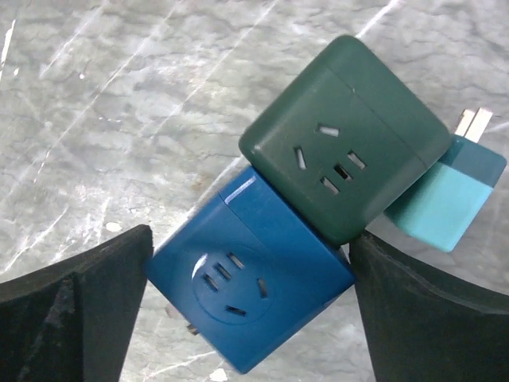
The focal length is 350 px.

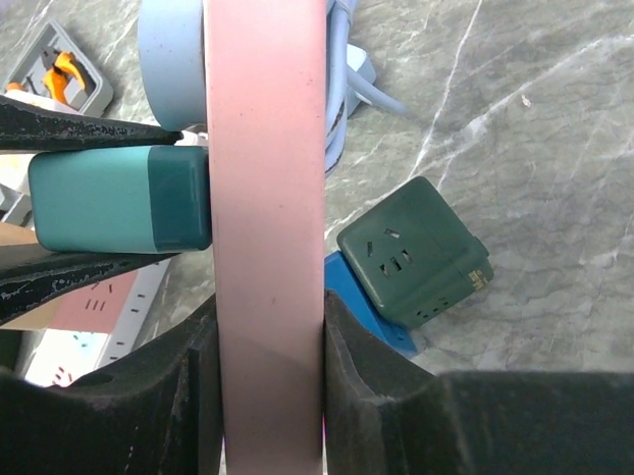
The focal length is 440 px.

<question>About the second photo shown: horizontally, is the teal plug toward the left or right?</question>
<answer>left</answer>
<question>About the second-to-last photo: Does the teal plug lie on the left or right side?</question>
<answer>right</answer>
